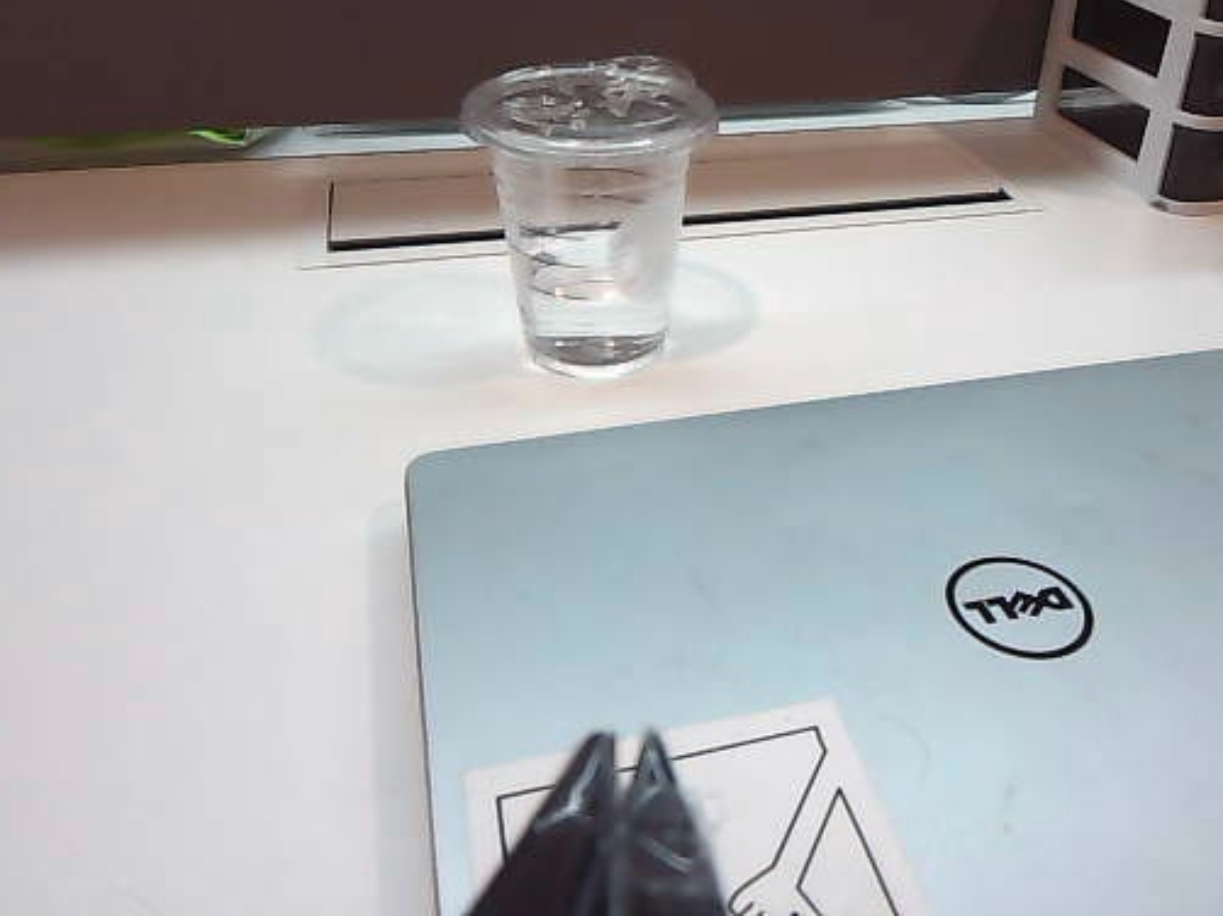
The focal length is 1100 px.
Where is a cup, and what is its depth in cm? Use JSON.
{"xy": [590, 142], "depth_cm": 38.7}
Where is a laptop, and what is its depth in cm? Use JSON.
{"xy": [1141, 637], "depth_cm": 30.3}
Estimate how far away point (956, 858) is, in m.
0.240
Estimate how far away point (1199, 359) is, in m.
0.444
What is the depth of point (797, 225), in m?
0.598
